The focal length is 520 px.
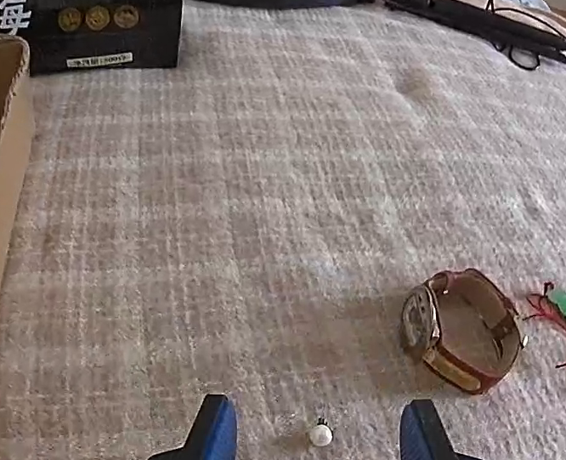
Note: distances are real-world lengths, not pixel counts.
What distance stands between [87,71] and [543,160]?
33.8 centimetres

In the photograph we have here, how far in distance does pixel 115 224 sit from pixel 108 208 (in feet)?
0.04

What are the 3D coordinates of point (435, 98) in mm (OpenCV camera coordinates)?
(117, -104, 388)

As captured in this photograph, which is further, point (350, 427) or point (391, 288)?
point (391, 288)

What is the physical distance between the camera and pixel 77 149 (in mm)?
286

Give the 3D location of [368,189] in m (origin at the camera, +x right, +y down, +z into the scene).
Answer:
(0.049, -0.024, 0.301)

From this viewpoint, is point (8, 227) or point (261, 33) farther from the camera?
point (261, 33)

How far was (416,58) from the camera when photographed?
1.416ft

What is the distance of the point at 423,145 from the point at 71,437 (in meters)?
0.27

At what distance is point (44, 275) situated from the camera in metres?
0.23

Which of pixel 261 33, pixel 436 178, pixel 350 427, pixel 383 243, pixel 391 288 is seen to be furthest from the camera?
pixel 261 33

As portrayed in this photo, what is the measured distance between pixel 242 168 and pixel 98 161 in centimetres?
8.3

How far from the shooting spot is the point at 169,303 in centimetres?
22.7

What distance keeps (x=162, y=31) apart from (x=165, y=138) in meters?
0.09

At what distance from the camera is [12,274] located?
0.733ft

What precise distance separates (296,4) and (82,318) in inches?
14.11

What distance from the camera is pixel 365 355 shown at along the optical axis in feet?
0.73

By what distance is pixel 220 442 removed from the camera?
0.329 ft

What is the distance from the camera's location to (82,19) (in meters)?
0.32

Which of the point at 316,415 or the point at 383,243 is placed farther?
the point at 383,243

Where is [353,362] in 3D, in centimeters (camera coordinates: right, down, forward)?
(3.0, 5.7, 22.1)

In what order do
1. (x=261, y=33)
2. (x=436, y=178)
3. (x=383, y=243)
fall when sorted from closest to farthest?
(x=383, y=243), (x=436, y=178), (x=261, y=33)

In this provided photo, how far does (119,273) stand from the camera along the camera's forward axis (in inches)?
9.23
